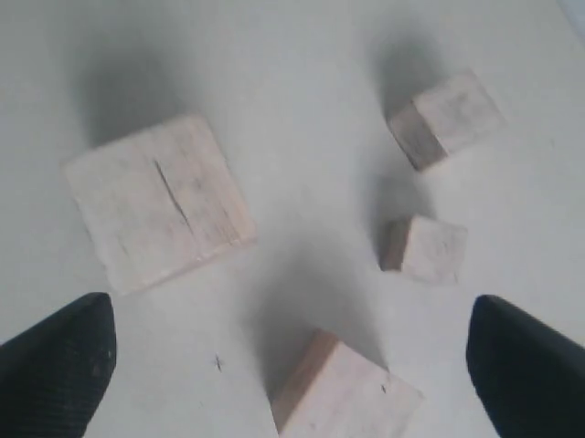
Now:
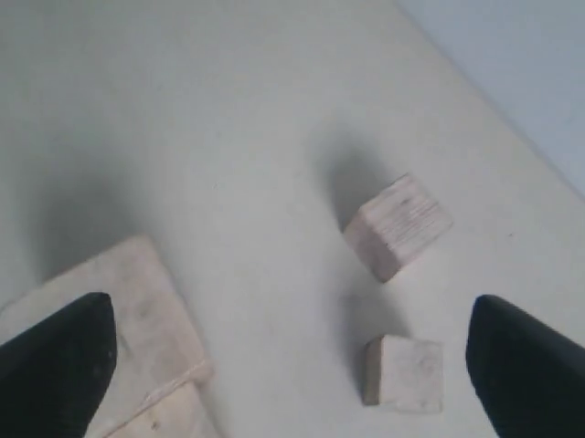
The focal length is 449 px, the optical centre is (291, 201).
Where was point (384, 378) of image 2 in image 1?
[404, 251]
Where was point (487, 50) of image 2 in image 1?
out of view
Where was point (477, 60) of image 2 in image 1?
out of view
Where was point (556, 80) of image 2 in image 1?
out of view
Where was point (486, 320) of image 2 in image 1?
on the gripper
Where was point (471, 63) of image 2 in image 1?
out of view
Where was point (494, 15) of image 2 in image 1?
out of view
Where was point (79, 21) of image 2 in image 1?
out of view
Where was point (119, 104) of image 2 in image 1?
out of view
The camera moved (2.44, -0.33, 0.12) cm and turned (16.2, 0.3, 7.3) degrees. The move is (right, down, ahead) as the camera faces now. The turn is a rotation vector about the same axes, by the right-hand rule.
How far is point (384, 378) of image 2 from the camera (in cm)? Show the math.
Same point in image 1: (404, 251)
Lens distortion: small
Corrected for the turn = (404, 251) rotated by (-16.2, -0.3, -7.3) degrees = (424, 371)
Parallax in x = 424 - 384 = 40 px
Pixels from centre = 424 - 291 = 133 px
Depth = (focal length * move right - pixels from centre * move ahead) / parallax = (449 * 2.44 - 133 * 0.12) / 40 = (1095.56 - 15.96) / 40 = 1079.6 / 40 = 27.0 cm
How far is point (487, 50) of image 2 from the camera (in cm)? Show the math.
Same point in image 1: out of view, so can't triangulate
Estimated depth ~ 41.0 cm
